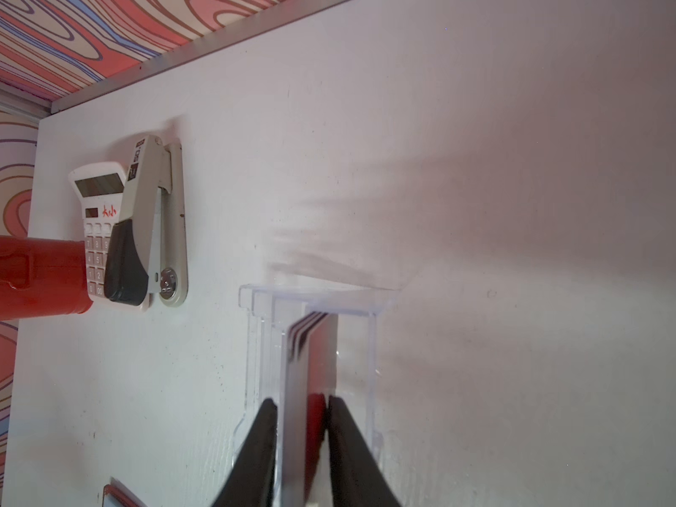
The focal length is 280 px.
In camera coordinates, point column 552, row 148 has a depth of 15.8 centimeters.
In the real scene, point column 552, row 148 and point column 357, row 87 are separated by 11.9 centimeters, point to point.
The estimated depth of point column 450, row 128 from the camera is 17.7 centimeters.
Out of point column 357, row 87 and point column 22, row 28, closest to the camera is point column 357, row 87.
Between point column 502, row 374 and point column 50, row 181, the one that comes first in depth is point column 502, row 374.
